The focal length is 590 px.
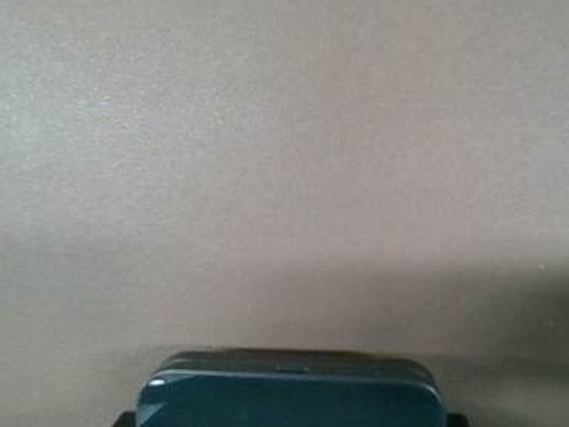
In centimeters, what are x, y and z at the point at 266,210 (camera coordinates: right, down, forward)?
(-0.5, -0.1, 16.7)

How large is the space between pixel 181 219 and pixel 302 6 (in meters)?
0.069

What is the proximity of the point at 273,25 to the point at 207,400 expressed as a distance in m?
0.102

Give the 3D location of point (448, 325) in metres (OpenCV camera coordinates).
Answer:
(0.047, 0.032, 0.163)

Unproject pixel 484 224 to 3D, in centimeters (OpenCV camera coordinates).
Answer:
(5.7, 0.3, 16.2)

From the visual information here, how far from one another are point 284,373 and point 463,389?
57 millimetres

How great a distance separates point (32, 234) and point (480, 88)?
133 millimetres

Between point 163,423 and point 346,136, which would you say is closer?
point 163,423

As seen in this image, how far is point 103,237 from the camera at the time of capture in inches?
6.72

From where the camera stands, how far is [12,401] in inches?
6.79

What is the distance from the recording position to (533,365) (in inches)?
6.34

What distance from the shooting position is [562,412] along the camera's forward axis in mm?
160

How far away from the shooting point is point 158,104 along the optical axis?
170 mm

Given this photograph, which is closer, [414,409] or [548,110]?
[414,409]

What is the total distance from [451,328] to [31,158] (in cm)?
12.8

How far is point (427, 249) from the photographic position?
0.536 feet

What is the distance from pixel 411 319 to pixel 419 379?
0.098ft

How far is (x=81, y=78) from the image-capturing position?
0.172m

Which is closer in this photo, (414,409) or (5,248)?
(414,409)

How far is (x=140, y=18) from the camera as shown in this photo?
170 millimetres

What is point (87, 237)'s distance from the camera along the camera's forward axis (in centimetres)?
17.1
